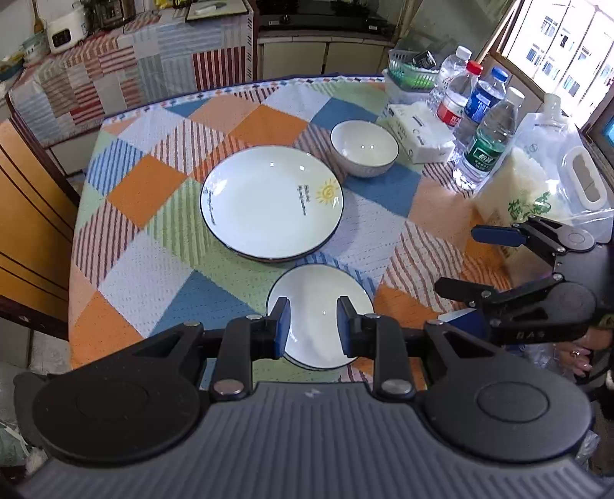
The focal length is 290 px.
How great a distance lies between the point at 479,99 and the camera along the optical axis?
1.331ft

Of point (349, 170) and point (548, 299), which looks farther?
point (349, 170)

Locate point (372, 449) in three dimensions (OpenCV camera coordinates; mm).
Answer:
(12, 39, 41)

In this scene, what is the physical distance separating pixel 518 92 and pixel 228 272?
21.37 inches

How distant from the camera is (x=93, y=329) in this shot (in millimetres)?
314

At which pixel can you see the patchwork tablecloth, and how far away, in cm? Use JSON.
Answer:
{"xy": [161, 230], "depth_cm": 40.7}

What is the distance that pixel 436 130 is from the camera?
0.505 meters

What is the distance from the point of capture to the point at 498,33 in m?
0.604

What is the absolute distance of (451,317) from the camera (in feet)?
1.217

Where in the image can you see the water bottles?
(487,142)

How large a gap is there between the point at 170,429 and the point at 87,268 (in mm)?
459

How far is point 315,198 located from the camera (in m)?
0.432

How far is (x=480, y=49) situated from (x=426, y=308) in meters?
0.892

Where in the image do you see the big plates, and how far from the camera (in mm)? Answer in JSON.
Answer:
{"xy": [272, 201], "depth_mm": 425}

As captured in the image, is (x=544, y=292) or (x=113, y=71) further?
(x=113, y=71)

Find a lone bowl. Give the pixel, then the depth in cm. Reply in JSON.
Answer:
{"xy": [364, 147], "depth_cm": 49.4}

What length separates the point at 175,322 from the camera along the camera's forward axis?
0.342 m

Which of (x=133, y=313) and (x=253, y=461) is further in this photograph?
(x=133, y=313)

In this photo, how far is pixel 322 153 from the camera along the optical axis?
1.700 feet

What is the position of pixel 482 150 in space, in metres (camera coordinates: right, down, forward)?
(0.302, -0.152, 0.424)

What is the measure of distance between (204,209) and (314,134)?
28.2 cm
